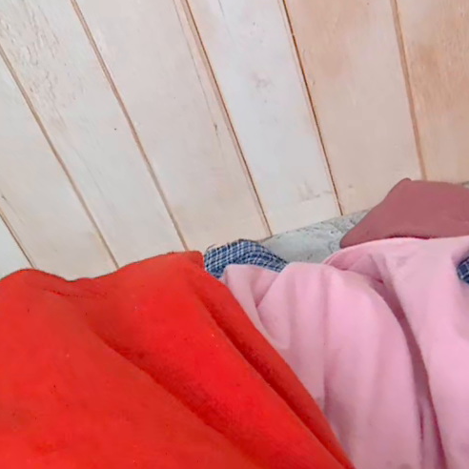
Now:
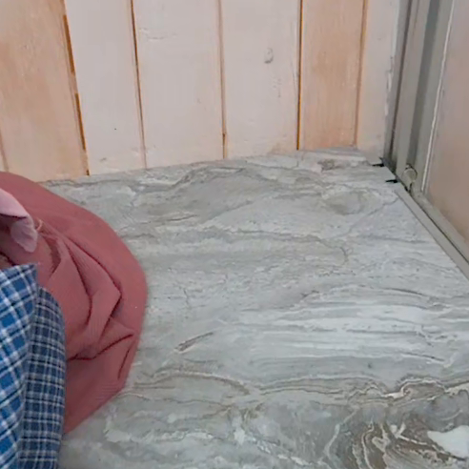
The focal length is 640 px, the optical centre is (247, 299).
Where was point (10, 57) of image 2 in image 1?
[436, 60]
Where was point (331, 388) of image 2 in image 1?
out of view
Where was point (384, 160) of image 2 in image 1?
out of view
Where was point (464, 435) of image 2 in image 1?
out of view
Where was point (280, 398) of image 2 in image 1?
out of view
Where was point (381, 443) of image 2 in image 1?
out of view
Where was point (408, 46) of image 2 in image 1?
out of view
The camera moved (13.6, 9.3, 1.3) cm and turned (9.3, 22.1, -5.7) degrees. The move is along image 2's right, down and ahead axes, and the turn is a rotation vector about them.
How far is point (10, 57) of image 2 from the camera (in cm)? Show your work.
Same point in image 1: (436, 60)
Lens distortion: small, but non-square pixels can throw off triangulation
Depth: about 47.5 cm
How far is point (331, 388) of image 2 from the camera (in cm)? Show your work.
Same point in image 1: out of view, so can't triangulate
Depth: about 32.5 cm
